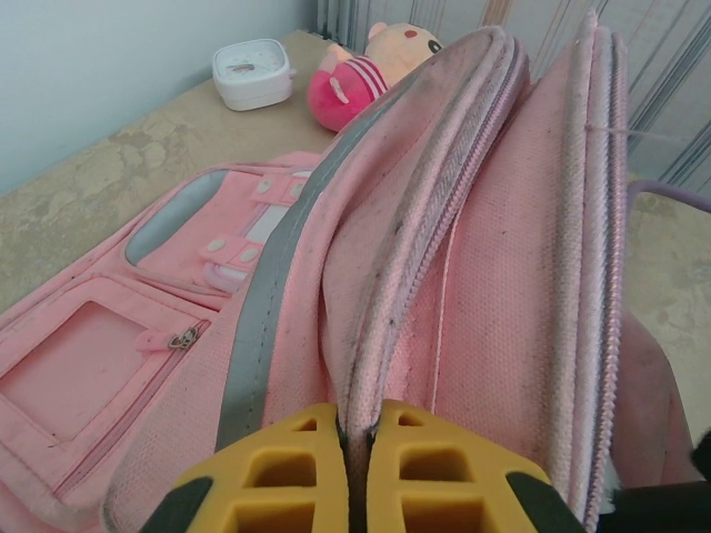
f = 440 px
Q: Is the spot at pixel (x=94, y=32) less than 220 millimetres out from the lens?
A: No
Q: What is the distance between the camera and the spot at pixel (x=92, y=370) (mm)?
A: About 309 millimetres
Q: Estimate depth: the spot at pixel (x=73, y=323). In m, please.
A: About 0.332 metres
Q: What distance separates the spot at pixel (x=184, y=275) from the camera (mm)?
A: About 344 millimetres
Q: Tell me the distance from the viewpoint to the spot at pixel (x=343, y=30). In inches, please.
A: About 28.6 inches
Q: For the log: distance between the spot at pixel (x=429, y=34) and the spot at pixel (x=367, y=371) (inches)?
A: About 20.7 inches
